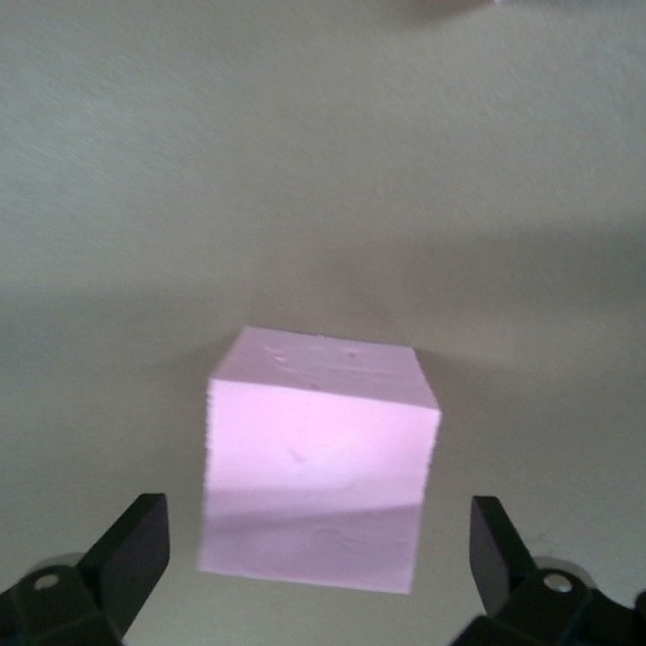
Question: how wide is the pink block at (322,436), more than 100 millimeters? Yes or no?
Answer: No.

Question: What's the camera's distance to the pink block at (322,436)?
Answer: About 13.7 centimeters.

